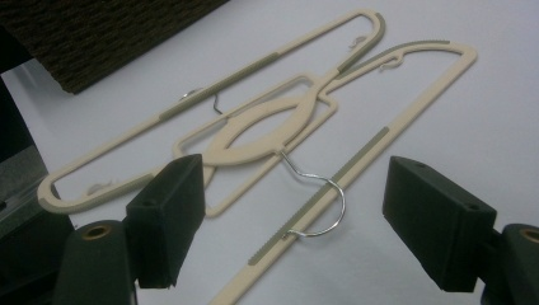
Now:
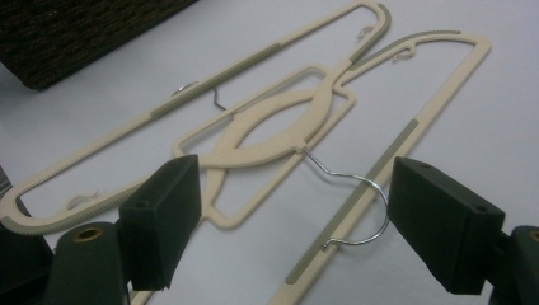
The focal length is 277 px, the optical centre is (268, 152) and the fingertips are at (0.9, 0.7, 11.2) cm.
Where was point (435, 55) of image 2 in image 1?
[421, 64]
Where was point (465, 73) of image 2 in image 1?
[446, 82]
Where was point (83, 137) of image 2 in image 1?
[105, 135]
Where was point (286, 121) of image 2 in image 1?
[272, 126]
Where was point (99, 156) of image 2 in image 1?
[116, 152]
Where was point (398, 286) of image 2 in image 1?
[342, 273]
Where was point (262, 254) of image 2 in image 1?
[233, 240]
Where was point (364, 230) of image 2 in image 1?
[322, 224]
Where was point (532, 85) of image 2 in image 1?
[506, 95]
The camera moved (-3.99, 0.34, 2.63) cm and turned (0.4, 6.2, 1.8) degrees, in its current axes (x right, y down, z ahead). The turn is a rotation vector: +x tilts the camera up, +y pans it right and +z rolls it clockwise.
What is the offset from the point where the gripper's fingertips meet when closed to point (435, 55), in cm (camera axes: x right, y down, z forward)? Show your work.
In image 1: (421, 64)
Lens distortion: small
Corrected for the turn = (421, 64) rotated by (-0.4, -6.2, -1.8) degrees = (381, 66)
Disparity in x = 381 - 435 = -54 px
Pixels from centre = 381 - 268 = 113 px
Depth = (focal length * move right - pixels from centre * move ahead) / disparity = (277 * (-3.99) - 113 * 2.63) / (-54) = (-1105.23 - 297.19) / (-54) = -1402.42 / (-54) = 26.0 cm
Right of the camera = (x - centre x) * depth / focal length = (435 - 268) * 26.0 / 277 = 15.7 cm
Down from the camera = (y - centre y) * depth / focal length = (55 - 152) * 26.0 / 277 = -9.1 cm
From the fingertips = (right, down, depth) - fingertips = (15.7, -9.1, 26.0) - (0.9, 0.7, 11.2) = (14.8, -9.8, 14.8) cm
Between the fingers? no
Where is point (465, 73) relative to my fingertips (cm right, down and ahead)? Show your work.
In image 1: (446, 82)
Lens distortion: small
Corrected for the turn = (446, 82) rotated by (-0.4, -6.2, -1.8) degrees = (404, 83)
Disparity in x = 404 - 465 = -61 px
Pixels from centre = 404 - 268 = 136 px
Depth = (focal length * move right - pixels from centre * move ahead) / disparity = (277 * (-3.99) - 136 * 2.63) / (-61) = (-1105.23 - 357.68) / (-61) = -1462.91 / (-61) = 24.0 cm
Right of the camera ~ 17.2 cm
Down from the camera ~ -7.0 cm
From the fingertips = (right, down, depth) - fingertips = (17.2, -7.0, 24.0) - (0.9, 0.7, 11.2) = (16.3, -7.7, 12.8) cm
Between the fingers? no
